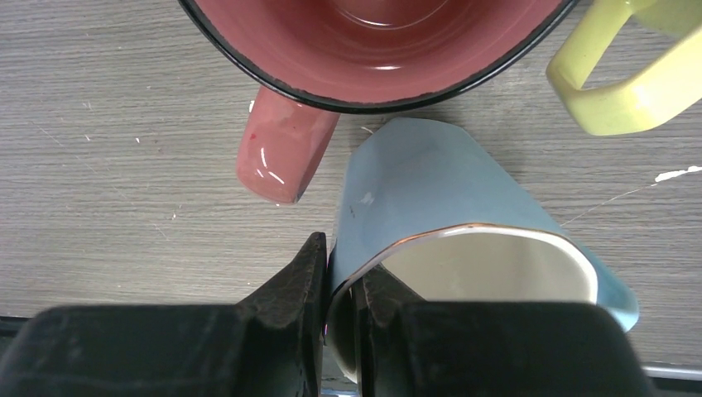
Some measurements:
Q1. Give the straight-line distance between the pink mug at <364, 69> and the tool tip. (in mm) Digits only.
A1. 83

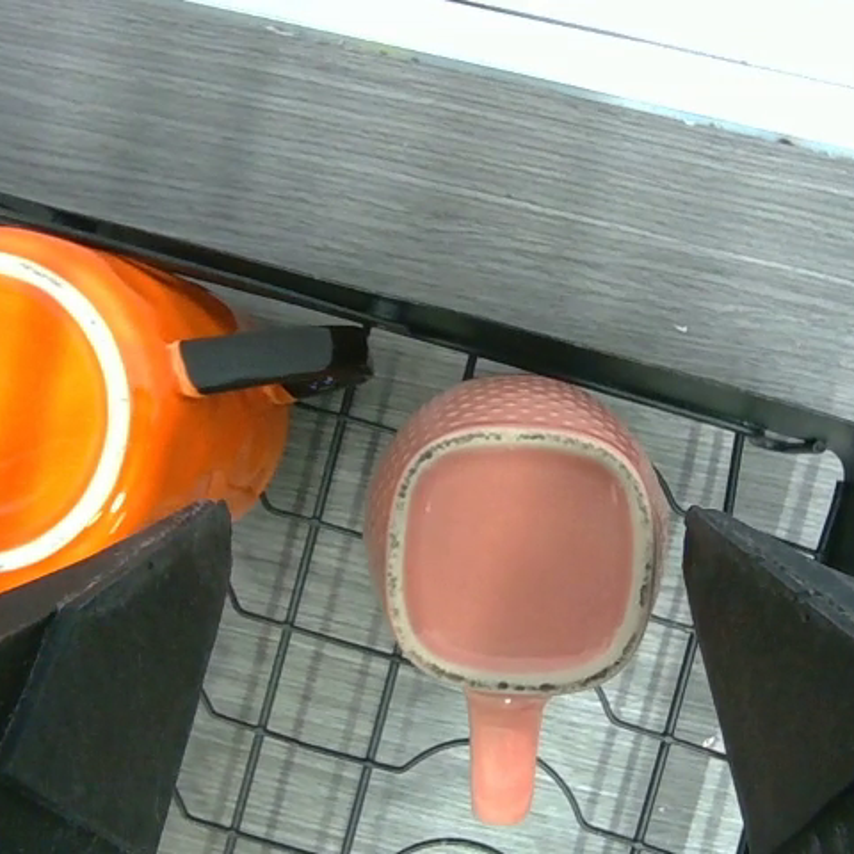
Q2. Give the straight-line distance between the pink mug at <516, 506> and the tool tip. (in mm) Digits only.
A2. 13

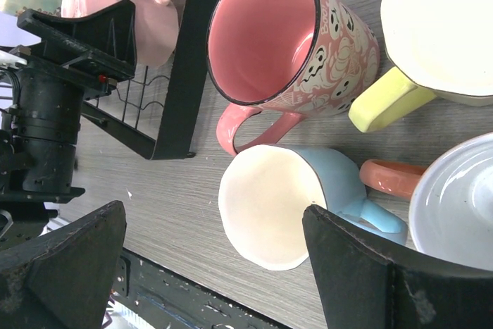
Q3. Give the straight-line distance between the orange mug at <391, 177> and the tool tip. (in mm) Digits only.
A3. 106

